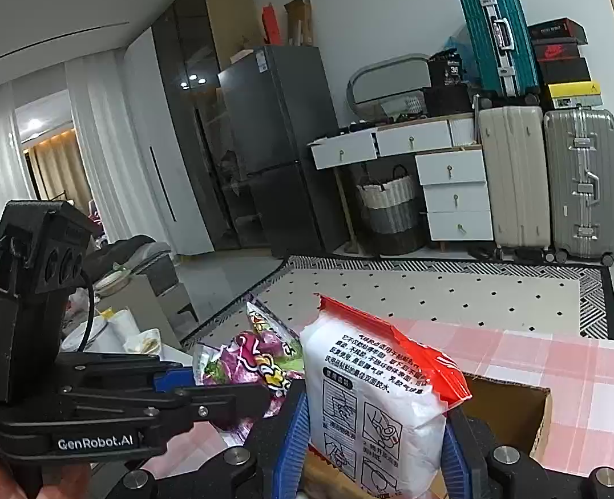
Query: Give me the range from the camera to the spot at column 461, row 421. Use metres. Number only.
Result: 0.084
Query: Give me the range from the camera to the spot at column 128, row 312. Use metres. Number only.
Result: 1.174
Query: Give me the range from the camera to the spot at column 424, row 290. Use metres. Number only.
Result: 1.844
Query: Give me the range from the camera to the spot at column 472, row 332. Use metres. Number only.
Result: 0.541
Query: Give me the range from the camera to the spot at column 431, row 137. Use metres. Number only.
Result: 1.898
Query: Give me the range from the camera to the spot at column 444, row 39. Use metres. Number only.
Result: 1.920
